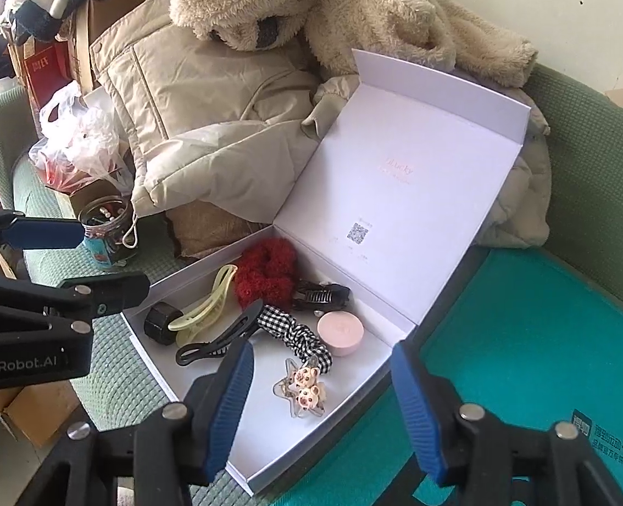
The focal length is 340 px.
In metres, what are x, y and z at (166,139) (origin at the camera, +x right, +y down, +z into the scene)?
(-0.187, -0.147, 0.390)

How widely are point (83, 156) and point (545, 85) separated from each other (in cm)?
76.0

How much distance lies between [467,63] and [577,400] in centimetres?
55.0

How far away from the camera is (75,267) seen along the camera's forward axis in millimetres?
418

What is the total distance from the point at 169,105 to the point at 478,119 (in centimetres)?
37.8

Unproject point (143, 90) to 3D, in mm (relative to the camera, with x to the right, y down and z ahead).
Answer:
(-232, -222, 383)

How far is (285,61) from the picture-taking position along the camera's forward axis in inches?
17.28

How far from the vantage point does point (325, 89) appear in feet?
1.422

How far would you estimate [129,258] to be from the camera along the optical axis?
1.456 feet

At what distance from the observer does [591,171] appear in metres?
0.453

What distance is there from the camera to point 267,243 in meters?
0.416

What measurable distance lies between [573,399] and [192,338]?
47.9cm

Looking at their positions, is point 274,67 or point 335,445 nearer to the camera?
point 335,445

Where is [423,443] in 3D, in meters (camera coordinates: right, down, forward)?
(0.029, 0.049, 0.073)

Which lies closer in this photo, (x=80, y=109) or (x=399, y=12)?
(x=399, y=12)

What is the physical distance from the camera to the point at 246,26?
1.178ft

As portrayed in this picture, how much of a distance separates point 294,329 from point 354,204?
0.156m

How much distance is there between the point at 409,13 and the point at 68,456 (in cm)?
46.9

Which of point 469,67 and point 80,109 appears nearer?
point 80,109

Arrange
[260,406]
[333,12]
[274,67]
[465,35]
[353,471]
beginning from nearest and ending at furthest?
[353,471], [260,406], [333,12], [274,67], [465,35]

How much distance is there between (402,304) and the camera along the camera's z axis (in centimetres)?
34.1

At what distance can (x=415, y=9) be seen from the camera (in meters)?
0.317

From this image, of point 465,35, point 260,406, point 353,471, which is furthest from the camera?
point 465,35
